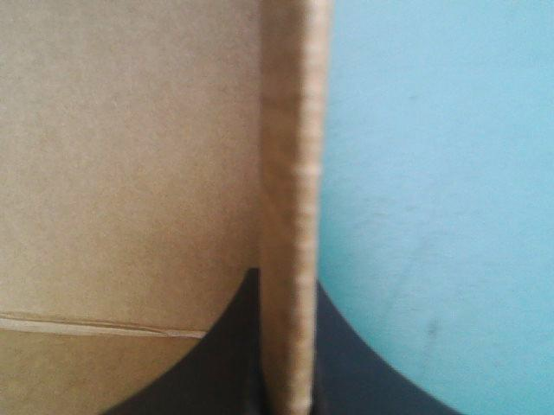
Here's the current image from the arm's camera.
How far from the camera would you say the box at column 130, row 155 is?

Its depth is about 18.4 centimeters.

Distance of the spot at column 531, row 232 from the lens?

Maybe 26.7 centimeters.

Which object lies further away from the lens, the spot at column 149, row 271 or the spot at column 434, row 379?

The farther one is the spot at column 434, row 379.

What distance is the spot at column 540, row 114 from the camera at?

Its depth is about 26.5 centimeters.

